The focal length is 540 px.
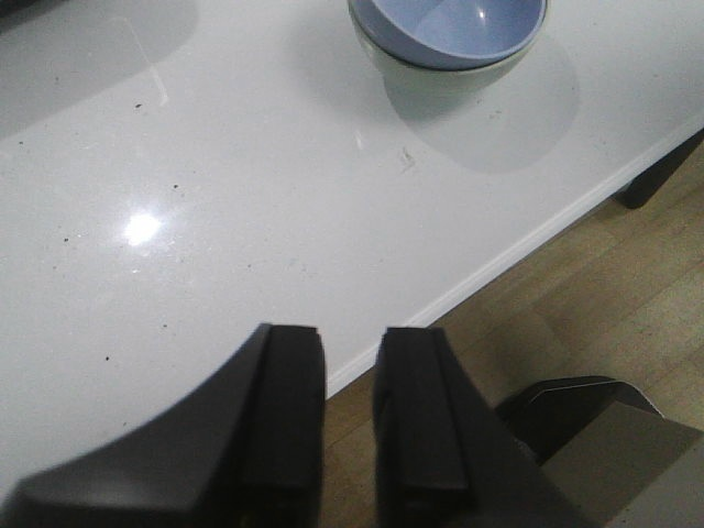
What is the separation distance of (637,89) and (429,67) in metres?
0.171

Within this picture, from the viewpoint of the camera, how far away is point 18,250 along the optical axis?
0.357 meters

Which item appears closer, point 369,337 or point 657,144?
point 369,337

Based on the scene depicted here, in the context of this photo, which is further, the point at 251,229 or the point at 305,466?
the point at 251,229

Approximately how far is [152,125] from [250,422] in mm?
352

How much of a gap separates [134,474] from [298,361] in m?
0.039

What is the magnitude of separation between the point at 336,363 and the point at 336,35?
252mm

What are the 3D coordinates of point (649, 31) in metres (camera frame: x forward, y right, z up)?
(0.415, 0.227, 0.159)

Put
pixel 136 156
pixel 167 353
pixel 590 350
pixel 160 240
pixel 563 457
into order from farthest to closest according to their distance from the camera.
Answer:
pixel 590 350 > pixel 563 457 > pixel 136 156 > pixel 160 240 > pixel 167 353

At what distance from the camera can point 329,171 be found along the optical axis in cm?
37.6

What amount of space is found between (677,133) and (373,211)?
222mm

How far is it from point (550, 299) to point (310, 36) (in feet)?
2.931

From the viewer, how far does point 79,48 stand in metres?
0.420

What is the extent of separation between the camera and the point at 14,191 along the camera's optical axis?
37.4cm

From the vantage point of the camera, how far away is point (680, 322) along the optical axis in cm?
111.5

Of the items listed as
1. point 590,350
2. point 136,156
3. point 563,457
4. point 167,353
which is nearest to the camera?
point 167,353

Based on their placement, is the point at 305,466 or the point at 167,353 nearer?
the point at 305,466

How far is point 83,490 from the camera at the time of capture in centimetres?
6.2

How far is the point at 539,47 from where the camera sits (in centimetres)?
41.3

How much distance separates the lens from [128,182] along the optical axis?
14.75 inches

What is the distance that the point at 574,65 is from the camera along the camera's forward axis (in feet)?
1.330

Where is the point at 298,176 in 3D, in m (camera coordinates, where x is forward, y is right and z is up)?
(0.375, -0.038, 0.044)

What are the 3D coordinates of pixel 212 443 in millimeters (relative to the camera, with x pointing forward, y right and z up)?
(73, -19, -27)
